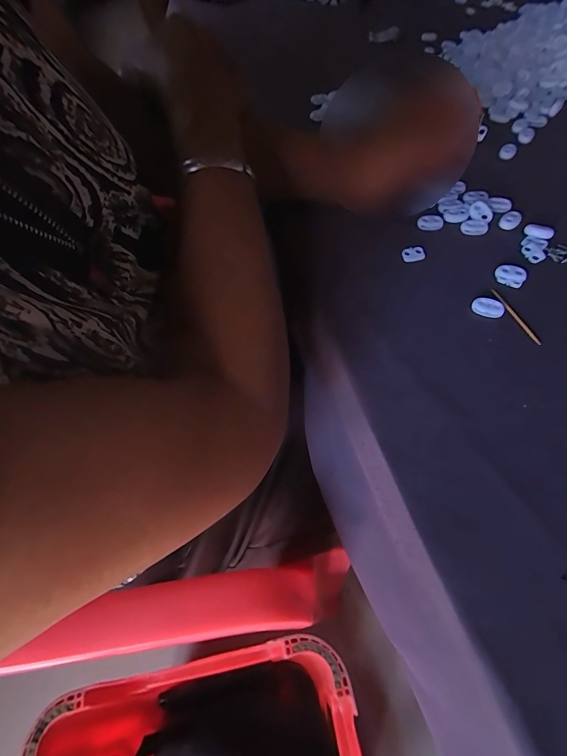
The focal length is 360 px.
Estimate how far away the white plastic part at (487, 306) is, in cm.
28.0
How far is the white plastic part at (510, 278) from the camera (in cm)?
29.4
